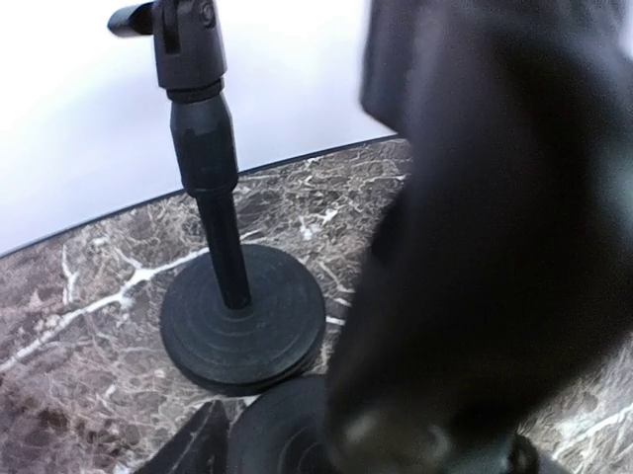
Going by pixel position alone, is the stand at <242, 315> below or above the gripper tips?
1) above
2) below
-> 1) above
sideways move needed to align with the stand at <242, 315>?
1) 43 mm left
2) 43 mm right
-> 1) 43 mm left
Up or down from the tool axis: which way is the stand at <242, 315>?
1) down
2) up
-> 1) down
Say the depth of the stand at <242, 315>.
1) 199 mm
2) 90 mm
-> 1) 199 mm
